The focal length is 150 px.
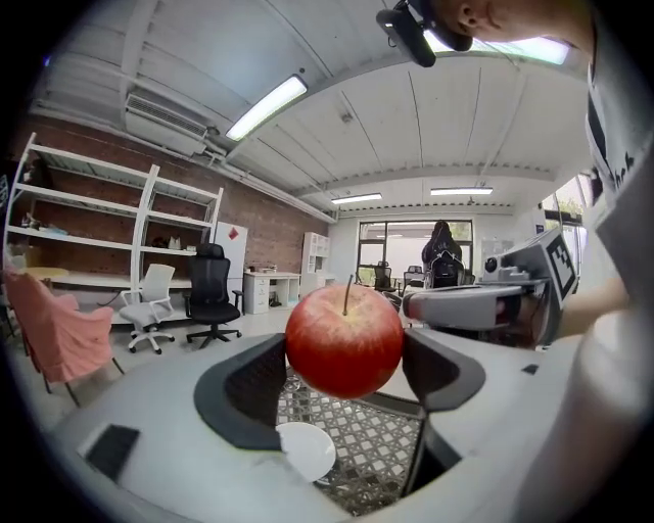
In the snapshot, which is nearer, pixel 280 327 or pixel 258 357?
pixel 258 357

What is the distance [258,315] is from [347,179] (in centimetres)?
298.9

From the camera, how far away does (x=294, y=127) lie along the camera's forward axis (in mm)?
1580

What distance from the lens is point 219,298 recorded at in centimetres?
150.3

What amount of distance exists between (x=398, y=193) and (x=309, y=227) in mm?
2498

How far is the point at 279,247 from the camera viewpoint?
3.406m

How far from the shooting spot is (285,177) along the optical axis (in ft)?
9.454

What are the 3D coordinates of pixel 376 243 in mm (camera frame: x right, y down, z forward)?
(1225, -395, 4535)

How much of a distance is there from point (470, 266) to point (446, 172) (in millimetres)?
2585

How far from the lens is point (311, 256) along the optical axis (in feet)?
13.201

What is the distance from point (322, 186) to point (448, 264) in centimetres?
279.2

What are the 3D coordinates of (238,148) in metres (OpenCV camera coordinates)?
(-1.400, -1.559, 1.720)

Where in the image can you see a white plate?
[304,449]

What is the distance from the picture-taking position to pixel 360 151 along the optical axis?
79.45 inches

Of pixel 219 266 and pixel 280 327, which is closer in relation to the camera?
pixel 219 266

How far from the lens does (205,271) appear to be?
141.3 cm

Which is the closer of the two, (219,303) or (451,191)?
(219,303)

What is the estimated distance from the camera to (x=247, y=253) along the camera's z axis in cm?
271.7
